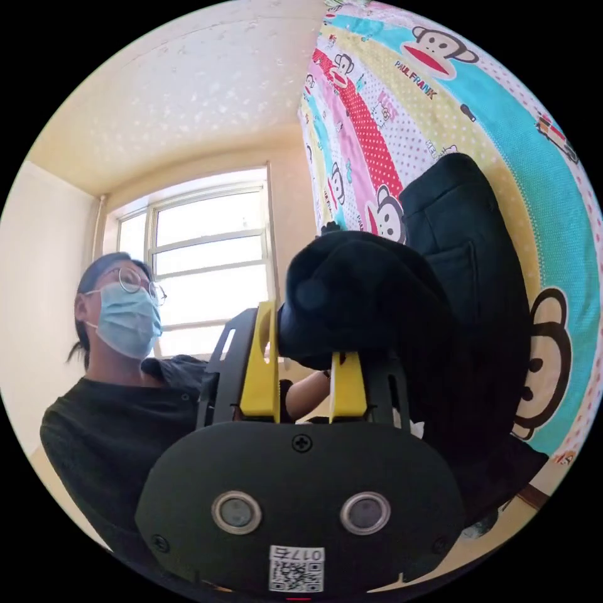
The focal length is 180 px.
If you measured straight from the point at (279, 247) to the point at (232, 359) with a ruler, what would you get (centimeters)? 126.5 centimeters
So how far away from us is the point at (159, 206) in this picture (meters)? 1.280 meters
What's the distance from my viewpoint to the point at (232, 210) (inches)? 55.4 inches
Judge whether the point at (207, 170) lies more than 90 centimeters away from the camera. yes
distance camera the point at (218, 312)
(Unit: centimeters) 144.5 centimeters
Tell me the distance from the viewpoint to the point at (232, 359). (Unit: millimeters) 77 millimeters
